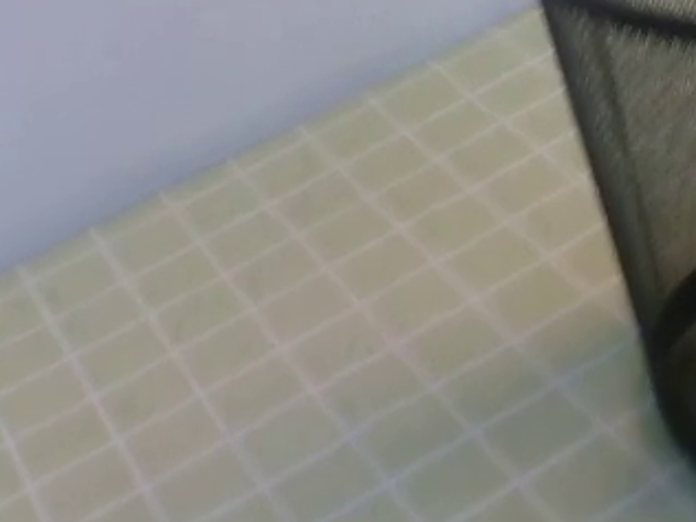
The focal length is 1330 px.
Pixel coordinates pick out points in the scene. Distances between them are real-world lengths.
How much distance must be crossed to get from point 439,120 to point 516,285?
161 millimetres

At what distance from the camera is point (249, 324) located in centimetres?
70.4

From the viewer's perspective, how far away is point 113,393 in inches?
27.30

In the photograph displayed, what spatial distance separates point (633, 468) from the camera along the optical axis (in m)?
0.56

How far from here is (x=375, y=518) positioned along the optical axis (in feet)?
1.91

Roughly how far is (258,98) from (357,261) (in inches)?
6.06

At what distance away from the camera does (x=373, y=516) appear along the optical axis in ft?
1.92

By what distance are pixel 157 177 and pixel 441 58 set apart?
191 millimetres

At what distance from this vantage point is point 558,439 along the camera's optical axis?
1.924ft

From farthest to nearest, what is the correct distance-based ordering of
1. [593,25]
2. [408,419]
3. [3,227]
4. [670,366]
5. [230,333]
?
[3,227]
[230,333]
[408,419]
[670,366]
[593,25]

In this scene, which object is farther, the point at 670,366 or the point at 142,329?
the point at 142,329

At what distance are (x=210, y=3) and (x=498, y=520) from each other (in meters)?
0.36

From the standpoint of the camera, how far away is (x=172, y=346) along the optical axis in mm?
708

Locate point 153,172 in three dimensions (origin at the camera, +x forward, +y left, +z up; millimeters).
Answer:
(815, 117, 53)

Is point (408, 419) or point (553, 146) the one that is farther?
point (553, 146)

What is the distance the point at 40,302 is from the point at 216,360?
0.439 feet

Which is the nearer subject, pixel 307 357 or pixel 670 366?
pixel 670 366

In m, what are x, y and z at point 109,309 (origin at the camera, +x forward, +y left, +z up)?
(0.747, 0.132, -0.027)

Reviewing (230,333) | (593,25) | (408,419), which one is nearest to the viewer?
(593,25)

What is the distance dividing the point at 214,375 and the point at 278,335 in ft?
0.13

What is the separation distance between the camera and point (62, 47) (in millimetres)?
748

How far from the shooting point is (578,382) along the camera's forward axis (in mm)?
609

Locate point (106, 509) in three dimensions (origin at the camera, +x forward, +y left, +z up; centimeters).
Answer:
(63.4, 11.3, -11.8)
